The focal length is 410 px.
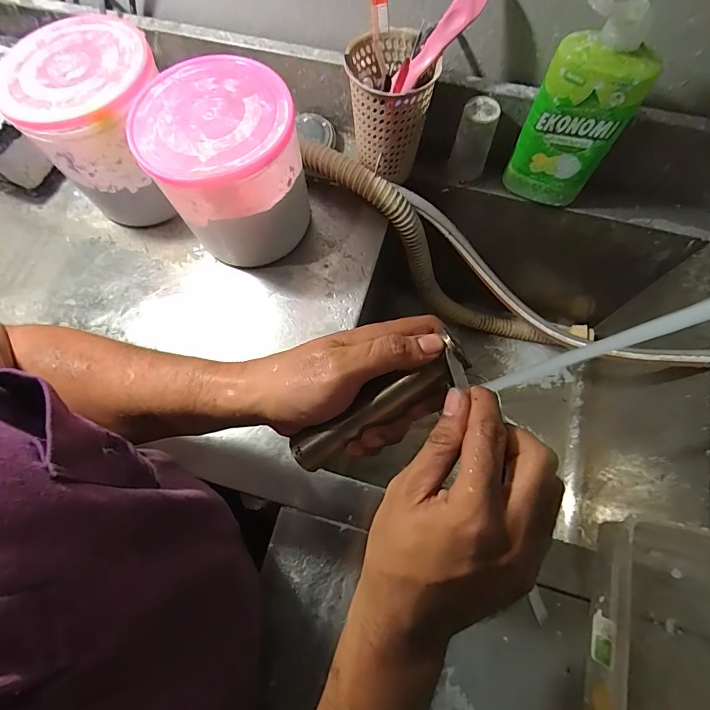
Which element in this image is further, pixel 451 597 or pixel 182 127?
pixel 182 127

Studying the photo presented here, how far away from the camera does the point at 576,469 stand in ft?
2.31

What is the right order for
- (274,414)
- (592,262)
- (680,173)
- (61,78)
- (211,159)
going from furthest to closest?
(592,262), (680,173), (61,78), (211,159), (274,414)

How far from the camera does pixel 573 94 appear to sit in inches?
16.00

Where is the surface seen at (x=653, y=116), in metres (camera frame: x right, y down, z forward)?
(0.329, -0.263, 0.455)

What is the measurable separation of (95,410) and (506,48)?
0.56 meters

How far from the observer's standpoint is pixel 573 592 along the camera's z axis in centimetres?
39.3

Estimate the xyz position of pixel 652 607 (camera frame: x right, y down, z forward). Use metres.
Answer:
(0.272, 0.231, 0.377)

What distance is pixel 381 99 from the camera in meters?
0.43

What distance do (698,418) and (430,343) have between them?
0.41 metres

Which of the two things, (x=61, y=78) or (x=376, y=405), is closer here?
(x=376, y=405)

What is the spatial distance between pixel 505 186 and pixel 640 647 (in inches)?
20.22

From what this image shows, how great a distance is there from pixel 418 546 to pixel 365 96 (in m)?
0.43

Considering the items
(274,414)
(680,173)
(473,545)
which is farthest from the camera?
(680,173)

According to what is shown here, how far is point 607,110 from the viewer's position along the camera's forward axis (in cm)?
40.8

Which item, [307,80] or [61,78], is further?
[307,80]

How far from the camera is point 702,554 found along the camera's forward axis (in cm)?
38.7

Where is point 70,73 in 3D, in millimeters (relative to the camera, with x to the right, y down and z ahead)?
(-291, -287, 420)

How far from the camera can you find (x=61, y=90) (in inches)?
16.07

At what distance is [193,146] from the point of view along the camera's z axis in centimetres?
38.5

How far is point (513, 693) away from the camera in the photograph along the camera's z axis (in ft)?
1.21

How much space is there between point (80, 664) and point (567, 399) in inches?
30.53

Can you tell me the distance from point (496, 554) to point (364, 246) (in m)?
0.41
